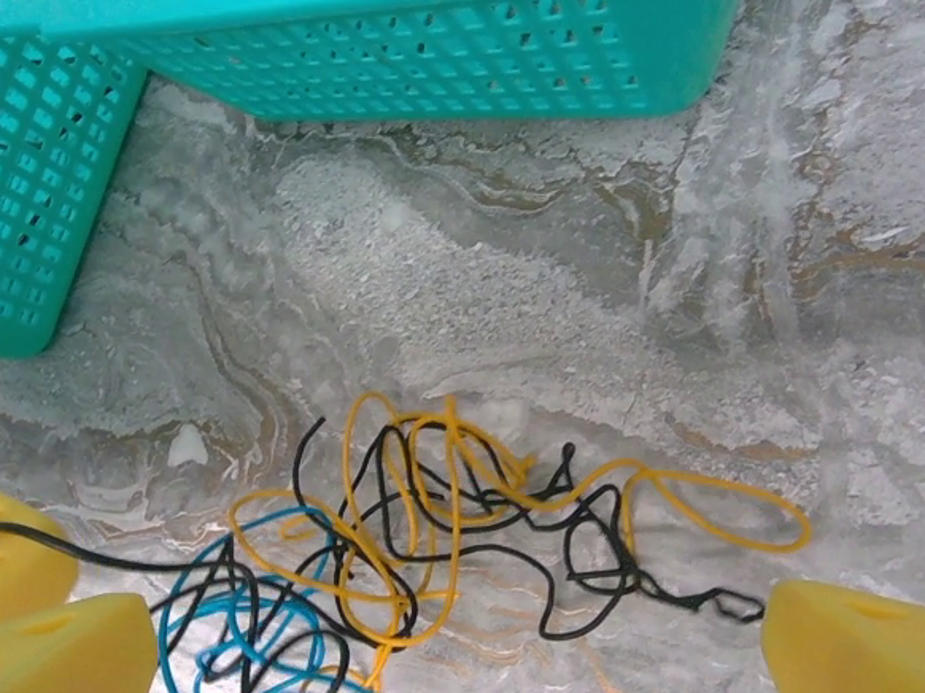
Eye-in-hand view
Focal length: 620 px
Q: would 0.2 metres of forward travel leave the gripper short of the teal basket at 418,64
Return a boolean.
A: False
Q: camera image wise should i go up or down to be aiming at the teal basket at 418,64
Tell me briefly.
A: Shift up.
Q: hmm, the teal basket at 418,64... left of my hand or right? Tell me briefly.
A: Left.
